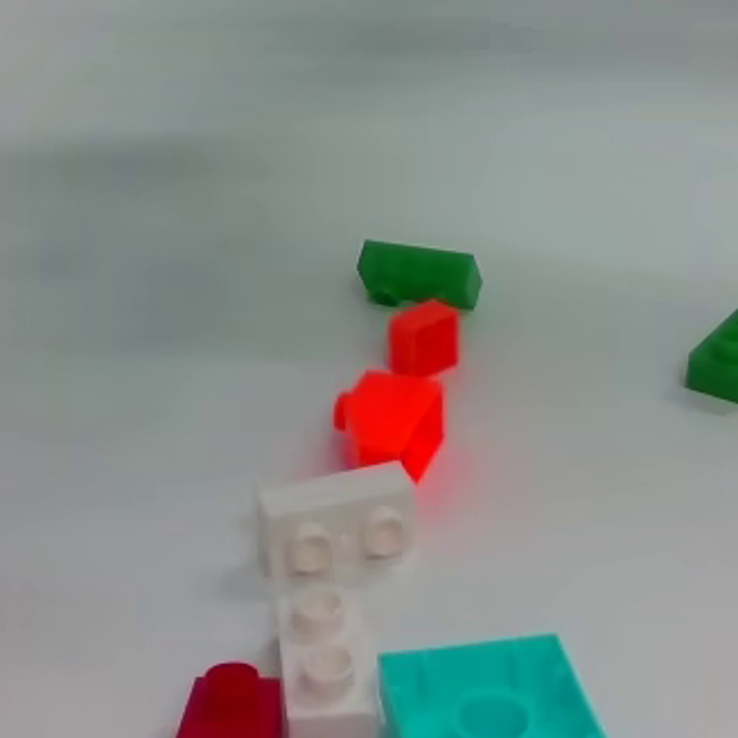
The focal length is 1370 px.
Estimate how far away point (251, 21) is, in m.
0.664
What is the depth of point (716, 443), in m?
0.315
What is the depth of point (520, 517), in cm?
29.4
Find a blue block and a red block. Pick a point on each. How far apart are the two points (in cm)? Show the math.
Blue block: at (486, 716), depth ≈ 22.8 cm
Red block: at (229, 732), depth ≈ 22.4 cm
Difference across the image ≈ 4.2 cm
Depth difference = 22.8 − 22.4 = 0.4 cm
Total distance = √(difference across the image² + depth difference²) = √(4.2² + 0.4²) = 4.2 cm
